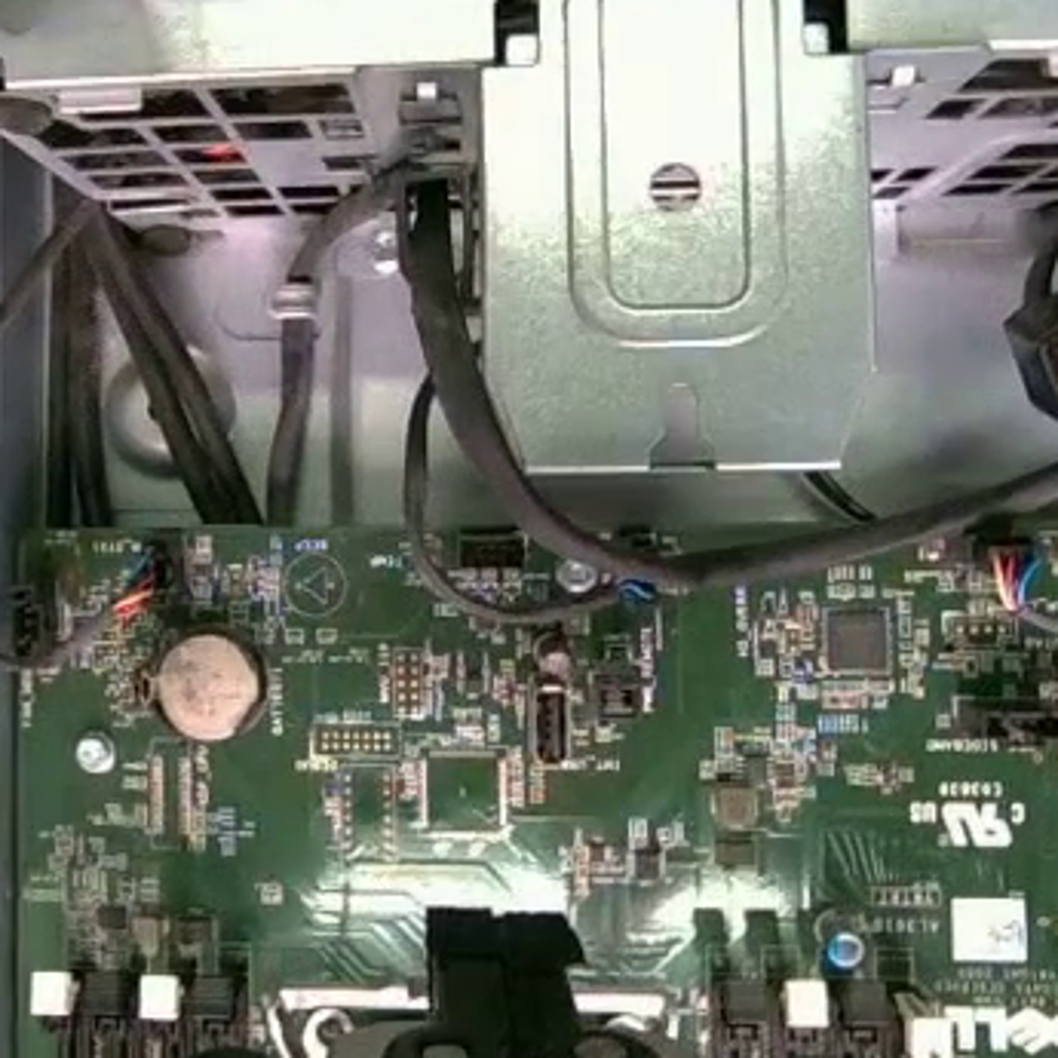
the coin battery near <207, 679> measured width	2.2 cm
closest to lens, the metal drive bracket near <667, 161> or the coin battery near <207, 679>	the metal drive bracket
